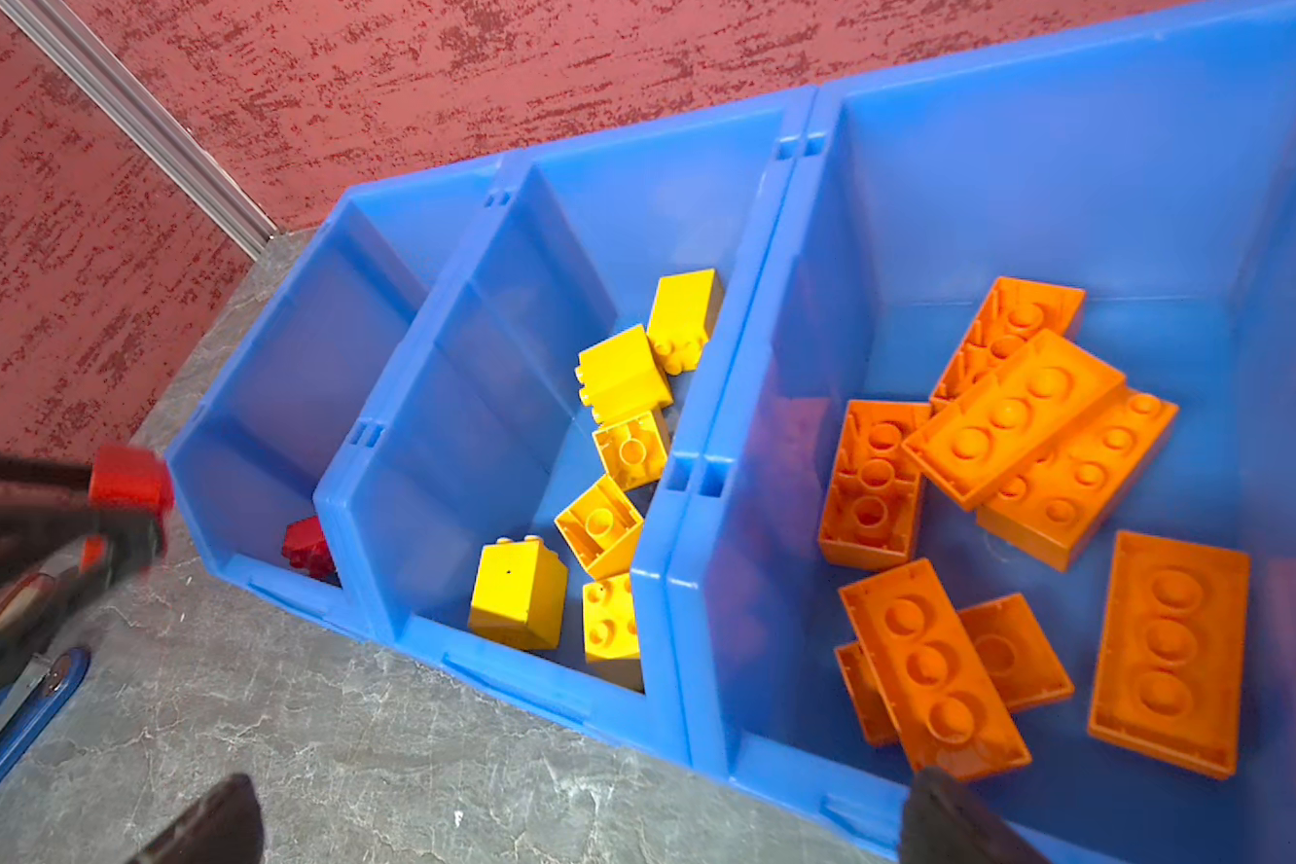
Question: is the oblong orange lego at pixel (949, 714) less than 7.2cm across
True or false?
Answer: true

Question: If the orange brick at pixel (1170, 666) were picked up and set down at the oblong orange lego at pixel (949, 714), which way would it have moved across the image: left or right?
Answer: left

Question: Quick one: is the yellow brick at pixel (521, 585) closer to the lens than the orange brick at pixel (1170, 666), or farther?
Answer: farther

